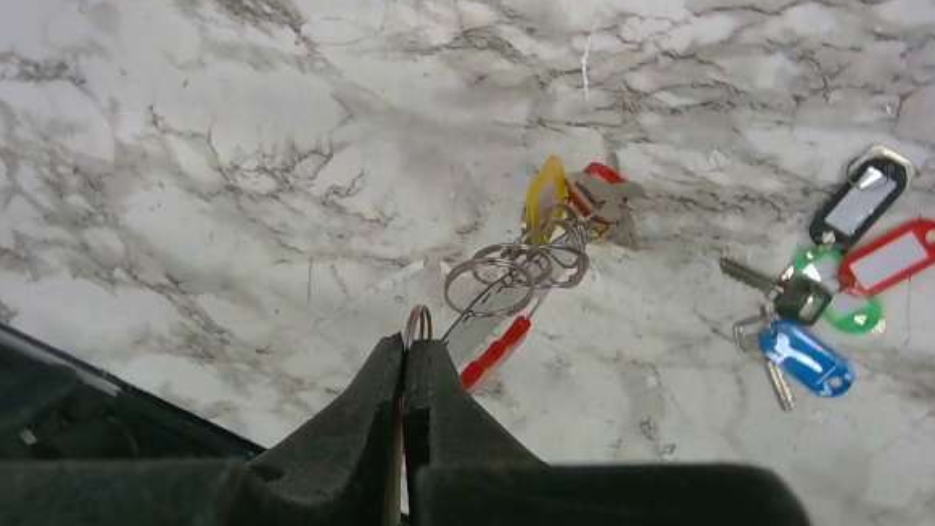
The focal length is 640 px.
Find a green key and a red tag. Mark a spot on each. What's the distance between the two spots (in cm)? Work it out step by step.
Green key: at (848, 312), depth ≈ 30.2 cm
Red tag: at (906, 251), depth ≈ 28.7 cm
Offset across the image ≈ 3.4 cm
Depth offset = 30.2 - 28.7 = 1.5 cm
Total distance = √(offset across the image² + depth offset²) = √(3.4² + 1.5²) = 3.7 cm
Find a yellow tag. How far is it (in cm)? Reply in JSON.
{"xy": [549, 189], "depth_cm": 34.4}
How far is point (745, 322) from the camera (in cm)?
32.3
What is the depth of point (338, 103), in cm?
38.3
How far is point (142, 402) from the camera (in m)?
0.503
